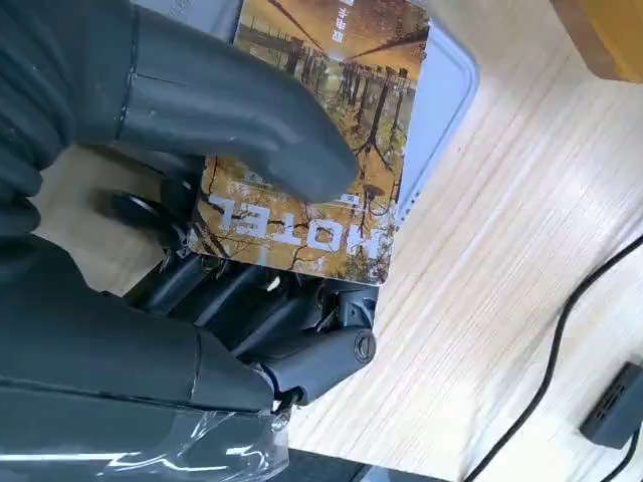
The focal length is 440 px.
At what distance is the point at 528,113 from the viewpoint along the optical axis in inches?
9.04

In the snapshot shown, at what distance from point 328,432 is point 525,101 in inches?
8.45

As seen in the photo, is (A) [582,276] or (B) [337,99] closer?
(B) [337,99]

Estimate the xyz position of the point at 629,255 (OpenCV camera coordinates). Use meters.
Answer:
(0.224, 0.011, 0.304)

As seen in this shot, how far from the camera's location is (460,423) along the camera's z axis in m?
0.29

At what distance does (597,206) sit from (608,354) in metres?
0.14

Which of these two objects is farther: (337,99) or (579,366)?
(579,366)

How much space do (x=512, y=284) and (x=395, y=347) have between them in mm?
88

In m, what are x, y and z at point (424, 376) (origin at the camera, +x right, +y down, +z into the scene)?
(0.064, 0.084, 0.267)

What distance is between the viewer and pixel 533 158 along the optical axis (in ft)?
0.79

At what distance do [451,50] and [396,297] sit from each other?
0.13m

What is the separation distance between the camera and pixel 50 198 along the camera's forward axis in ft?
0.54

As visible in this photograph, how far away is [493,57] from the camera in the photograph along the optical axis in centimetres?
21.0

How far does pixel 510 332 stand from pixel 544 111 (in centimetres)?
14.1

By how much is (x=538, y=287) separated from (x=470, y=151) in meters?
0.12

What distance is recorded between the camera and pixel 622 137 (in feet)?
0.86

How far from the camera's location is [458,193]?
0.755 ft

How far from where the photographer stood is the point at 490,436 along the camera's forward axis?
1.029 ft

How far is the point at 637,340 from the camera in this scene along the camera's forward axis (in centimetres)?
34.1

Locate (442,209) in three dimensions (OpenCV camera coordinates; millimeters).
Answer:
(65, -17, 230)

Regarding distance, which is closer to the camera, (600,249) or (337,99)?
(337,99)
